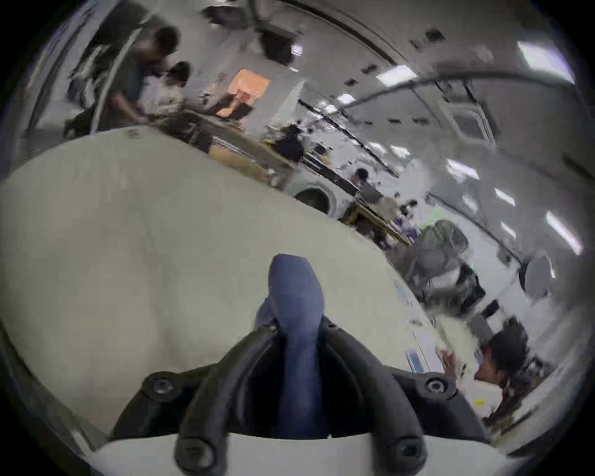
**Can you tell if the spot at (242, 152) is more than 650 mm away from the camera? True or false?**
True

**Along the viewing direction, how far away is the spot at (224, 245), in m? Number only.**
0.432

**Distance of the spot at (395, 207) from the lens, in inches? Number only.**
62.8

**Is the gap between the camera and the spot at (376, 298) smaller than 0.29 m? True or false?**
False

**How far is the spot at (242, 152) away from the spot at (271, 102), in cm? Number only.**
521.4

